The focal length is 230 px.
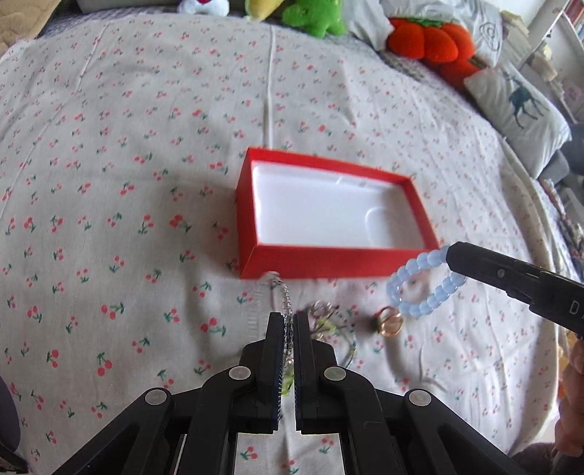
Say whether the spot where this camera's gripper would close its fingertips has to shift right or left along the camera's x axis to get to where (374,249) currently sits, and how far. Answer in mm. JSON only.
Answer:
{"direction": "right", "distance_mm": 64}

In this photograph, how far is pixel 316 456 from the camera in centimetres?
15.6

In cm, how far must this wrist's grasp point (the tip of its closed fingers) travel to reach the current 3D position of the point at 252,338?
7.9

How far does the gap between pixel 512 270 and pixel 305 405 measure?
0.127 meters

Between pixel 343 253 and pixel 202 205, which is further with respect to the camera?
pixel 202 205

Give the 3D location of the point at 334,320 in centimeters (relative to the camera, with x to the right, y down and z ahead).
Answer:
(3.7, 6.5, 22.8)

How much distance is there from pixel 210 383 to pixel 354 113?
41.1cm

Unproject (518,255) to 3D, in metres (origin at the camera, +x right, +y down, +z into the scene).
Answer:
(0.426, 0.019, 0.374)

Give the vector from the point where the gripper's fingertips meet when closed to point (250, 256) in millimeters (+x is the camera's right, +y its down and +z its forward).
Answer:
(-28, -27, 52)

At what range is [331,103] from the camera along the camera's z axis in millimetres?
370

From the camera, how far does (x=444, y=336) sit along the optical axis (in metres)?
0.251

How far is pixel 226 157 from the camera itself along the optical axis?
26.3cm

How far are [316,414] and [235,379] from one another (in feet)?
0.087

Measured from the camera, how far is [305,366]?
0.271 feet

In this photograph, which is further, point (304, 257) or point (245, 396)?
point (304, 257)

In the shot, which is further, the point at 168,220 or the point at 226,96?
the point at 226,96

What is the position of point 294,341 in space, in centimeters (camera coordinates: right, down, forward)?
(0.1, 3.6, 9.7)

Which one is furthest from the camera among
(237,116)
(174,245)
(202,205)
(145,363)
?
(237,116)

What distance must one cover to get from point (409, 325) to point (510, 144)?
2.572 ft

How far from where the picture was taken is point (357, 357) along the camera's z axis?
216mm

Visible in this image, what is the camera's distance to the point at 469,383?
0.727 ft

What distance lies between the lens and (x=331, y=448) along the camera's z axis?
0.533 ft

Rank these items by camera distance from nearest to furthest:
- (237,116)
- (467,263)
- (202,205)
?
(467,263)
(202,205)
(237,116)

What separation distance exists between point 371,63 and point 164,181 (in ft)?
1.569

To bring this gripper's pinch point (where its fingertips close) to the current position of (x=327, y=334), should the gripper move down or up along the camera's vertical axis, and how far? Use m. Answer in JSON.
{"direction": "down", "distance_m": 0.041}

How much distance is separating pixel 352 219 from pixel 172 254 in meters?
0.160

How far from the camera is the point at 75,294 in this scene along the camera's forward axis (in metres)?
0.157
